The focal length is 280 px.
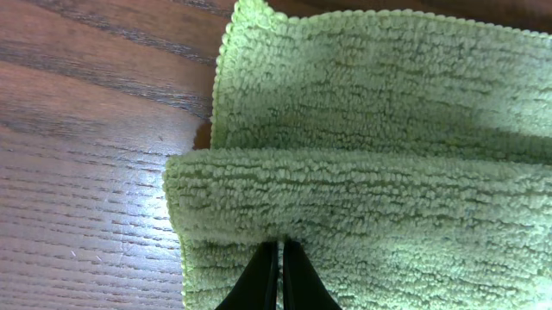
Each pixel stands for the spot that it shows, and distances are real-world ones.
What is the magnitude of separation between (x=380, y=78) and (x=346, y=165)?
2.7 cm

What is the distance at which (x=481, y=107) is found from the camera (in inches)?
3.36

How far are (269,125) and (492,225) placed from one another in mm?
77

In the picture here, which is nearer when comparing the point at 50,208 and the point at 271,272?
the point at 271,272

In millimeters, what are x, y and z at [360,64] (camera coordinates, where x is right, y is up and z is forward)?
(24, 26, 80)

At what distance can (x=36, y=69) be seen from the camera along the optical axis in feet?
0.267

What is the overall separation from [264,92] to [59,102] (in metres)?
0.062

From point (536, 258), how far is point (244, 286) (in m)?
0.099

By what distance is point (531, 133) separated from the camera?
0.088 meters

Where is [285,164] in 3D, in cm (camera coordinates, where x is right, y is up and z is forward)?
(0.2, -0.2, 7.9)

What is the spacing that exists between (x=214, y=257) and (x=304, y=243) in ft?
0.096

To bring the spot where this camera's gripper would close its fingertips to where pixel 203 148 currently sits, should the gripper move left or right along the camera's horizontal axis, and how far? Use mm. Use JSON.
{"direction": "left", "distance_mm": 22}

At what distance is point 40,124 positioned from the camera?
85 mm

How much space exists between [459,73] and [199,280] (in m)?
0.104

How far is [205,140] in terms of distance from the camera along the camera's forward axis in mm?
88

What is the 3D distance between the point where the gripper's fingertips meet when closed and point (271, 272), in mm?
24

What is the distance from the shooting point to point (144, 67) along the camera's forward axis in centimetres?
8.3

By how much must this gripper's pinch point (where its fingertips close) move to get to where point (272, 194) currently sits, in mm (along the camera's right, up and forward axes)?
(0, 23, -15)

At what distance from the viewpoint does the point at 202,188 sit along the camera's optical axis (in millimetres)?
80

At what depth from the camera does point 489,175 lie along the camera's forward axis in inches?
3.30

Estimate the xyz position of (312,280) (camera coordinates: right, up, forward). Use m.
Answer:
(0.008, -0.029, 0.065)

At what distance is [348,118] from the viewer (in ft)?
0.276
